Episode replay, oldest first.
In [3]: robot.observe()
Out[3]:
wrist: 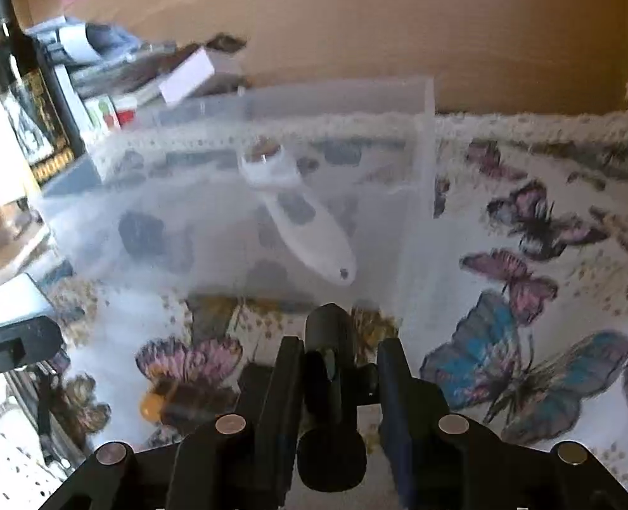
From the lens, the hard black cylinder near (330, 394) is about 4.1 inches away.
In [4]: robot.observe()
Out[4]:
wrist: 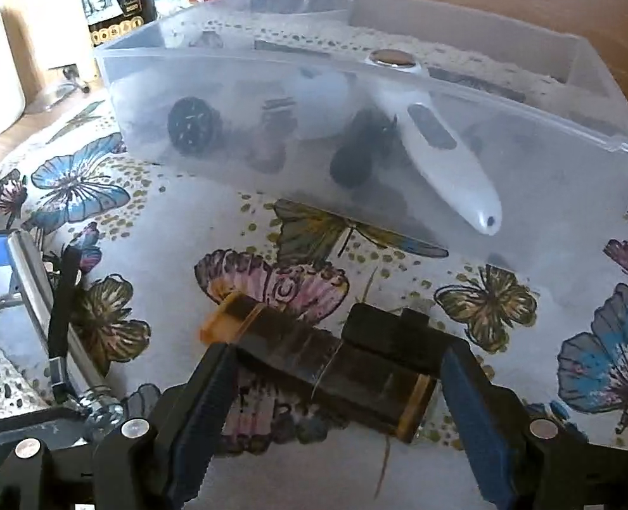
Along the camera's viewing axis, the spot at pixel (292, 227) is 6.6 inches out.
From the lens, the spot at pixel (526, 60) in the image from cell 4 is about 8.1 inches away.
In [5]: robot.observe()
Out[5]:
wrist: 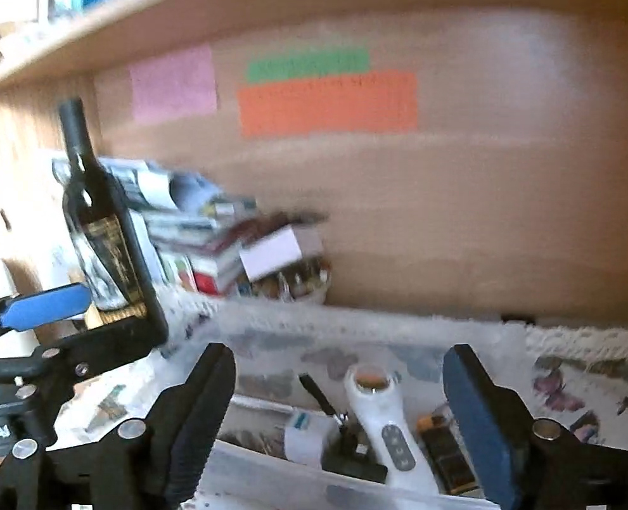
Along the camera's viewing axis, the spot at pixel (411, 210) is 16.2 inches out.
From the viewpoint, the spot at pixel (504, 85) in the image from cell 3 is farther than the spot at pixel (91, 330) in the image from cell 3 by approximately 5.5 inches.
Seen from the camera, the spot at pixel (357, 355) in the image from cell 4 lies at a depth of 4.7 inches.
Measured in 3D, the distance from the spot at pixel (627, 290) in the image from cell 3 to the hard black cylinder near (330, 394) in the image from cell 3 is 6.0 inches.
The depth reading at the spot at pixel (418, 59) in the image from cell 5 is 13.5 inches.
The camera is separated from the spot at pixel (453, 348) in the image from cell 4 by 4.1 inches.
